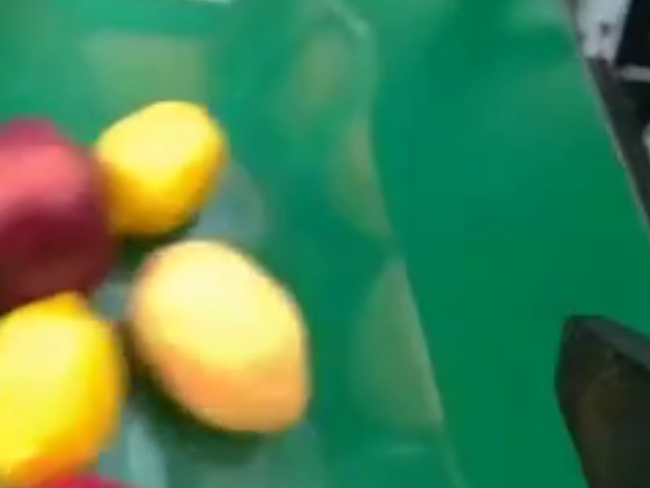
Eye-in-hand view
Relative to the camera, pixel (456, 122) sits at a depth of 50 centimetres.
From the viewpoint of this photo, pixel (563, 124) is 54 centimetres away.
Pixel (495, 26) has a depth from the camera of 56 centimetres.
